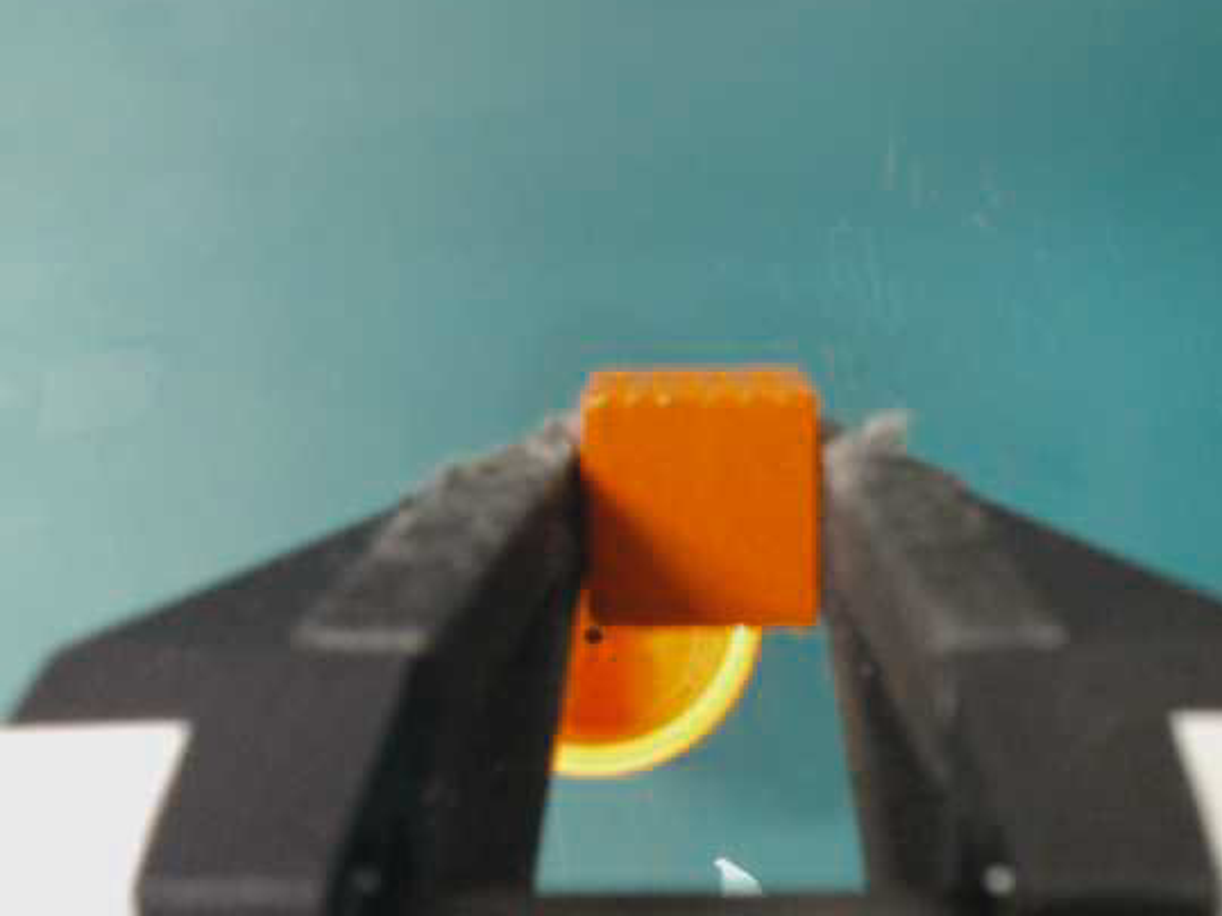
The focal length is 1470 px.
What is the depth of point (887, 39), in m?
0.35
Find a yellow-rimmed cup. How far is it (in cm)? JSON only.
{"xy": [660, 699], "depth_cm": 27.8}
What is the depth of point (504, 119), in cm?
33.4
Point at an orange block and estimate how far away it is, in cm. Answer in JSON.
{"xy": [699, 495], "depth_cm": 13.7}
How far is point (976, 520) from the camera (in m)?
0.11
